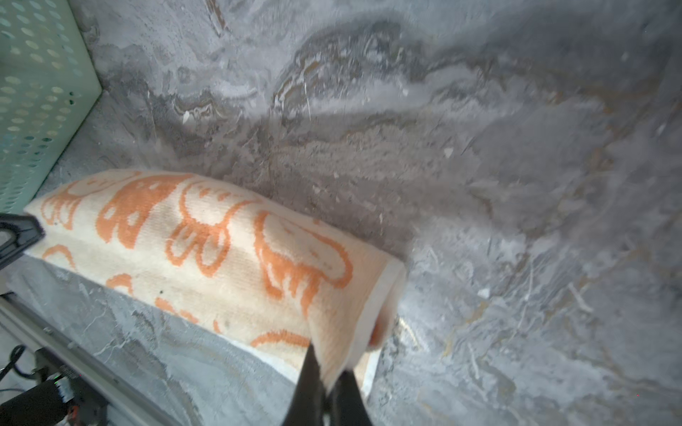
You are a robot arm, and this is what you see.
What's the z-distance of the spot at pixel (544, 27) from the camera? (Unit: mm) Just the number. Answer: 128
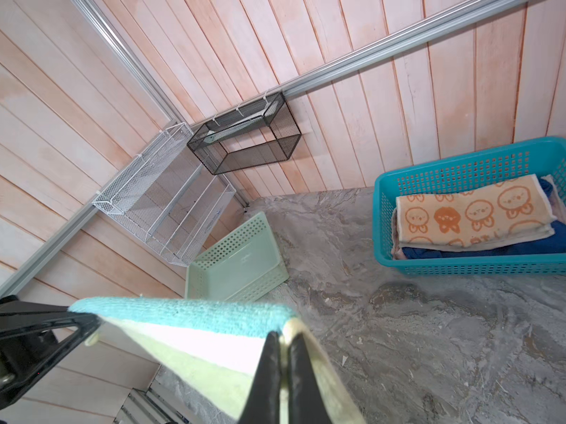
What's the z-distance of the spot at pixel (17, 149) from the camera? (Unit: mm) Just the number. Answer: 570
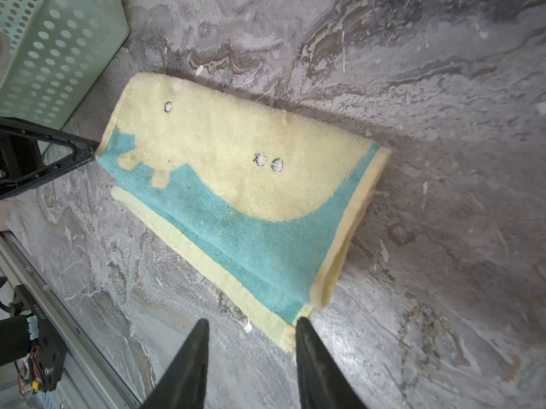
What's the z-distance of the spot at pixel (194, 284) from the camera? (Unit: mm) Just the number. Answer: 212
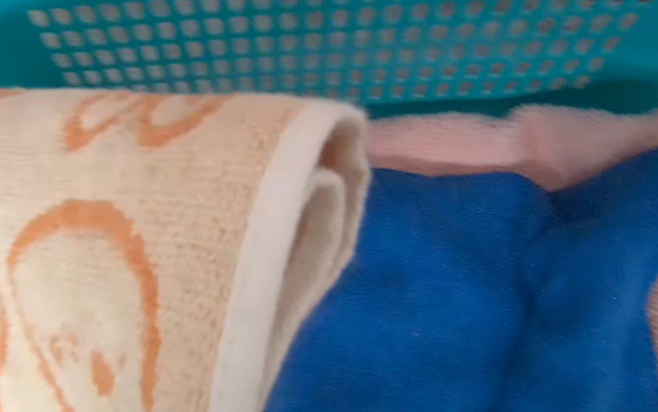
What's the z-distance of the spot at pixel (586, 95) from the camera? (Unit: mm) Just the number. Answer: 301
